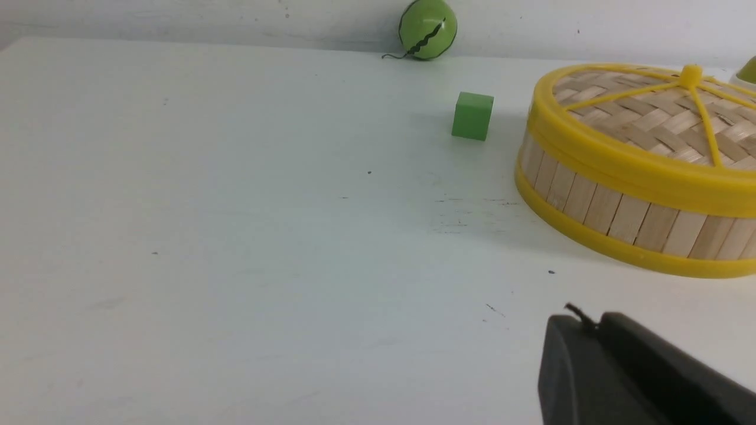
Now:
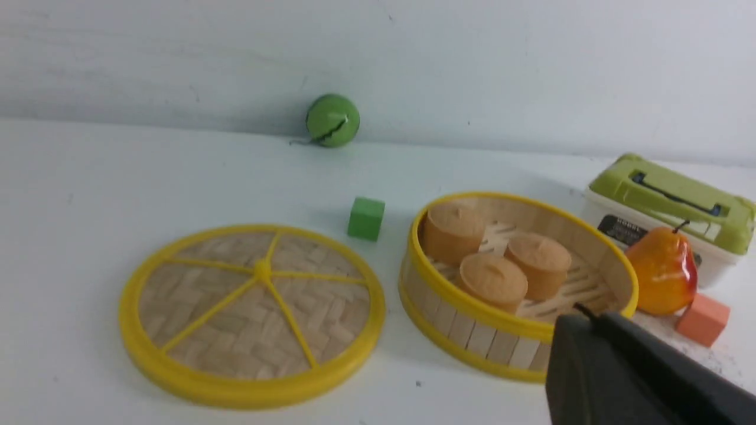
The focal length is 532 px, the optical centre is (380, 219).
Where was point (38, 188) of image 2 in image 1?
[132, 94]
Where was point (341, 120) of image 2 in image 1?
[437, 24]
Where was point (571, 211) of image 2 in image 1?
hidden
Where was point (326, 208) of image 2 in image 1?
[426, 112]
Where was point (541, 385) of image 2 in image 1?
[703, 277]
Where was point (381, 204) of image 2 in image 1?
[490, 98]
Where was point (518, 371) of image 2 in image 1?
[674, 259]
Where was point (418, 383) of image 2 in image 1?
[550, 270]
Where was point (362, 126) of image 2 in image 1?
[459, 37]
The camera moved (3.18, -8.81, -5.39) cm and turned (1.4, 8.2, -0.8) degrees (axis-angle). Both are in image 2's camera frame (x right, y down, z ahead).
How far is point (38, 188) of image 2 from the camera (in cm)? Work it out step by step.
In image 1: (132, 94)
Lens distortion: small
With the camera's turn undone = (132, 94) rotated by (-1.4, -8.2, 0.8) degrees = (36, 94)
Disparity in y = 94 - 188 = -94 px
Pixels from centre = 94 - 219 = -125 px
Depth = (focal length × move down - pixels from centre × move ahead) / disparity = (532 × (-8.81) - (-125) × (-5.39)) / (-94) = (-4686.92 - 673.75) / (-94) = -5360.67 / (-94) = 57.0 cm
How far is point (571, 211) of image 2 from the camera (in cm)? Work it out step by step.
In image 1: hidden, so can't triangulate
Depth by eye ≈ 72.7 cm
